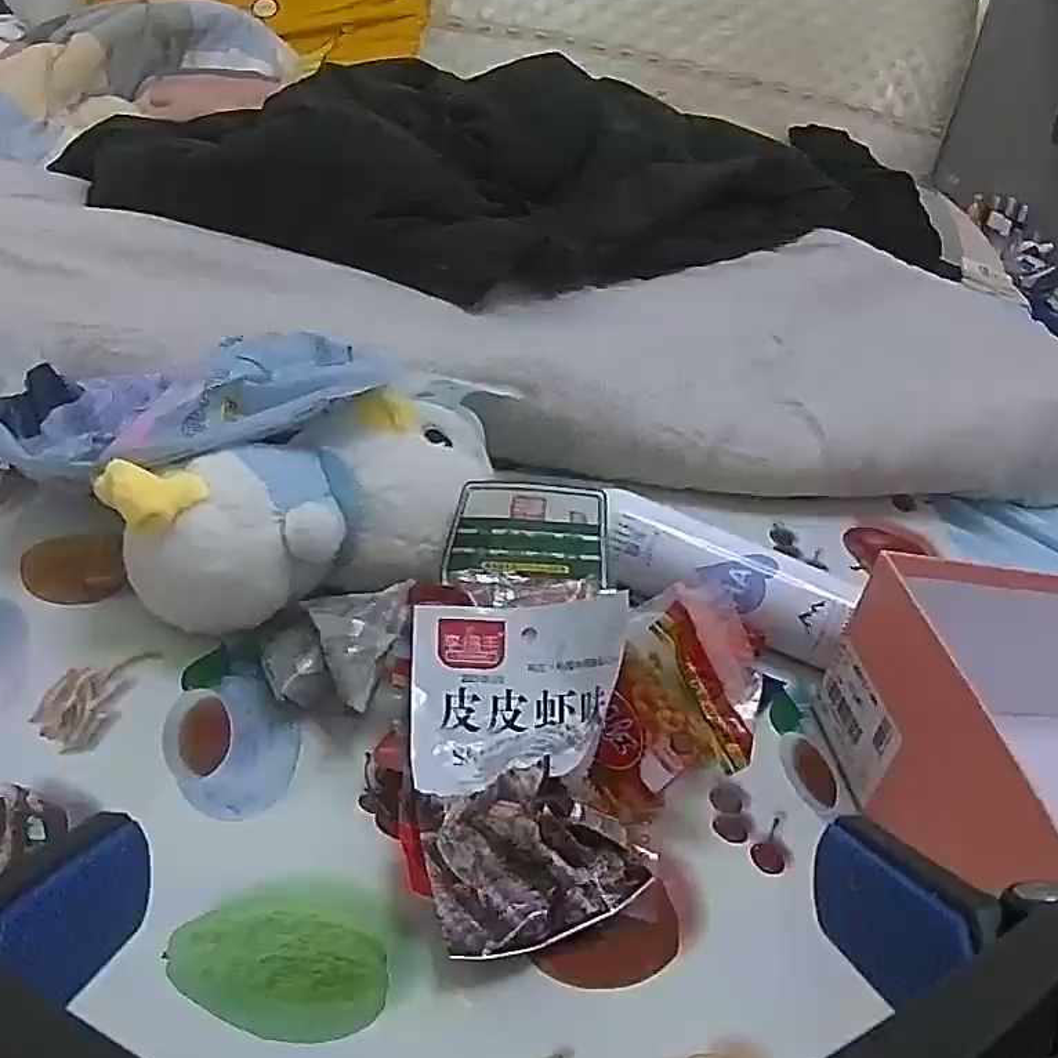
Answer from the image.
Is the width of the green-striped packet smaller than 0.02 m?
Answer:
no
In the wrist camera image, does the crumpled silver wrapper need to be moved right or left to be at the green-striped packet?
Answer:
right
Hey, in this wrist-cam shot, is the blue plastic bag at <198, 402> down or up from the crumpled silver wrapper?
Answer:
up
